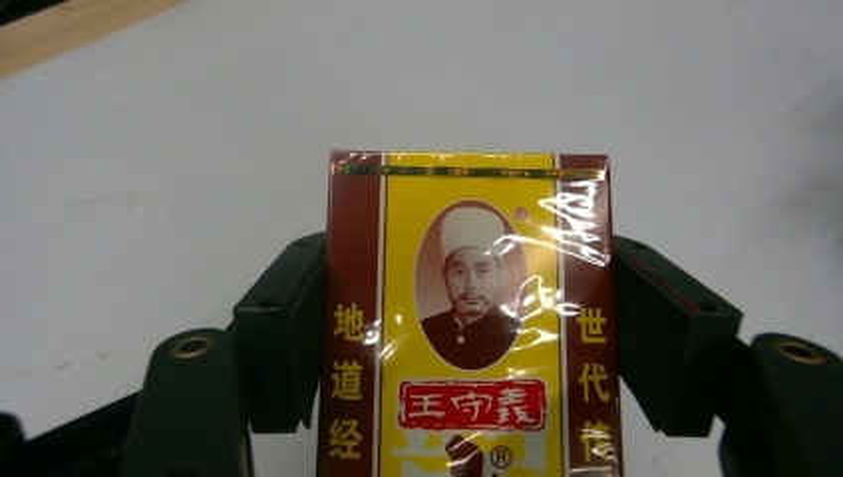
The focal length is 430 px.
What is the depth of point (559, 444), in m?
0.078
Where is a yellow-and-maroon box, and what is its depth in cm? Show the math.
Location: (470, 392)
Edge pixels: (327, 314), (613, 314)
Span in the image = 613 − 327 = 286 px
True span ≈ 5.5 cm
Distance = focal length × true span ÷ span in the image = 430 × 5.5 ÷ 286 = 8.3 cm
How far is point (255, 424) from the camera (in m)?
0.071
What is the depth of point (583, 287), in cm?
8.4
